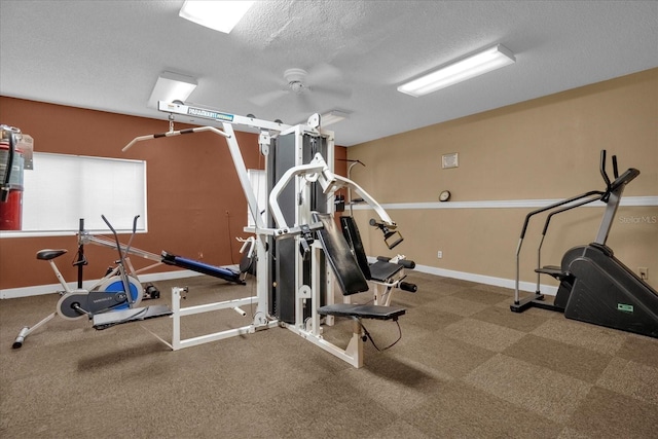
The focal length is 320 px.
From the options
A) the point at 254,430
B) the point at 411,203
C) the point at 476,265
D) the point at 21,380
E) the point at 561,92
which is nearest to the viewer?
the point at 254,430

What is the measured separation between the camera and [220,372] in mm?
2234

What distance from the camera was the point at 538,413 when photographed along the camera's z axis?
1.77 metres

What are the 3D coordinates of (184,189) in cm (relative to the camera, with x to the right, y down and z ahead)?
(-238, -49, 525)

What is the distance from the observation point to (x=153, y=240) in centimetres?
497

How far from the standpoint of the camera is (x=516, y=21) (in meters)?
2.50

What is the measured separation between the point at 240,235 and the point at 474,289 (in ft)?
12.9

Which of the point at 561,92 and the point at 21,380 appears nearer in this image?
the point at 21,380

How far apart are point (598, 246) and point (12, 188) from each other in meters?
4.31

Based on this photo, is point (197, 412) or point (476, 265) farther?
point (476, 265)

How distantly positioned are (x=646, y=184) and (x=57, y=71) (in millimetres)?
6347

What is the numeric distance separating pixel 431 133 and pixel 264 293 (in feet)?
13.4

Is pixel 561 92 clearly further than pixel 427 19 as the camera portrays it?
Yes

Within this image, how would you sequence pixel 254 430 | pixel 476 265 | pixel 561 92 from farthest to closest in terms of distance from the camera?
pixel 476 265 → pixel 561 92 → pixel 254 430

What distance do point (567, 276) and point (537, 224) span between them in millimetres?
1214

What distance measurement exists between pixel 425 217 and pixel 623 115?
285 centimetres

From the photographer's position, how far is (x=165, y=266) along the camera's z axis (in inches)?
201

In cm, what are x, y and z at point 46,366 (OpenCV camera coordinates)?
(-206, 107, 232)

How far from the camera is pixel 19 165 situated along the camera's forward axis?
1.36m

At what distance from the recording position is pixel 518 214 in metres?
4.45

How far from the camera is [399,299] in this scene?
4.08 m

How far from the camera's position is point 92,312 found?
120 inches

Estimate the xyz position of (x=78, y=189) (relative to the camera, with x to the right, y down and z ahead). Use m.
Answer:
(-3.56, -0.42, 4.52)
